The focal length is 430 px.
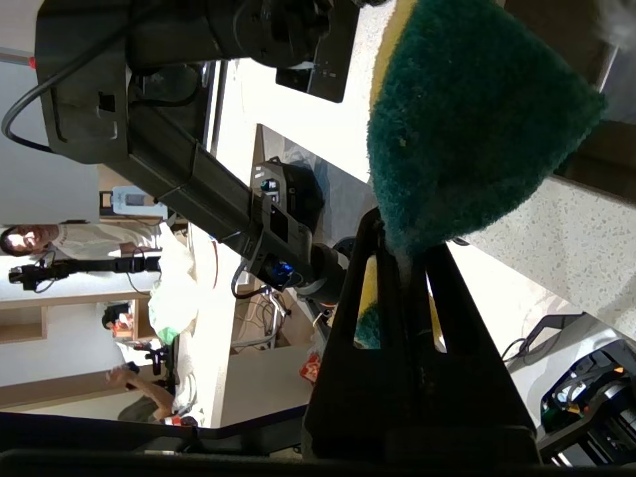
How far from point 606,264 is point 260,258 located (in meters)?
0.38

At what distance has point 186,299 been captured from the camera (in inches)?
63.45

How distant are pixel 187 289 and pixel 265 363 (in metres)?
0.80

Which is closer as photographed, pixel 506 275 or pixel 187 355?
pixel 506 275

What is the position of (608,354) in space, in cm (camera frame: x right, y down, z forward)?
(65.6, 26.3, 90.3)

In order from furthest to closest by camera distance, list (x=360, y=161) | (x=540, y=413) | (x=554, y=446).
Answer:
(x=540, y=413) → (x=554, y=446) → (x=360, y=161)

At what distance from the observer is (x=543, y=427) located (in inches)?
40.96

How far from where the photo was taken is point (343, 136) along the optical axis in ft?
2.38

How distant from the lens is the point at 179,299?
1608 mm

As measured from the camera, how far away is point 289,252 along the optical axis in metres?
0.57

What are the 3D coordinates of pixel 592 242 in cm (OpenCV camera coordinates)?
(23.8, 0.3, 34.8)

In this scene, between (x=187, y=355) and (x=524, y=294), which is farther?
(x=187, y=355)

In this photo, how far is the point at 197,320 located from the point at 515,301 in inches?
45.15

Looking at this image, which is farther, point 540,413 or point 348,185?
point 348,185

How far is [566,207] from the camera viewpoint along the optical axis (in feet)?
1.21

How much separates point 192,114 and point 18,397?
112.07 inches

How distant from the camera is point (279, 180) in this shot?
2.37m

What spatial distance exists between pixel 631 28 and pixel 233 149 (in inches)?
40.07

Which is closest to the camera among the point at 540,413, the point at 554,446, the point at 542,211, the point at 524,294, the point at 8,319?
the point at 542,211

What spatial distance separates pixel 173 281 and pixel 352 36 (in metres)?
1.20

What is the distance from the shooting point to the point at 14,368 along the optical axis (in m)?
4.19

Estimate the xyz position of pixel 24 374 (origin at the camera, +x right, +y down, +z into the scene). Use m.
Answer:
(-2.702, 1.263, 4.206)

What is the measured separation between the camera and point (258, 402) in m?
1.98
